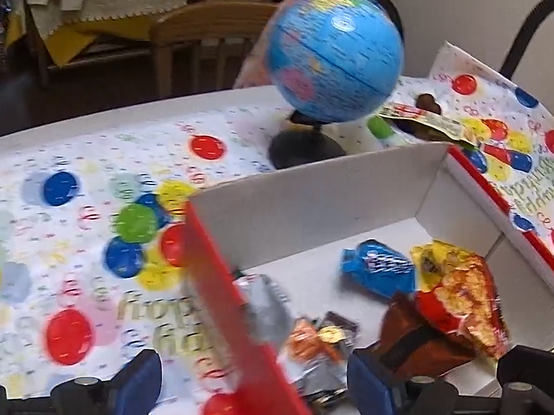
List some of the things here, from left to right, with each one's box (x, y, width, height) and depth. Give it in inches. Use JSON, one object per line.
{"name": "wooden chair", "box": [150, 1, 128, 98], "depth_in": 30.2}
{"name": "blue snack packet", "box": [341, 239, 75, 60], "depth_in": 15.1}
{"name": "small wrapped snack", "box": [369, 293, 107, 88], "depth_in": 11.2}
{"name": "small wrapped snack", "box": [411, 241, 98, 119], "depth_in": 13.3}

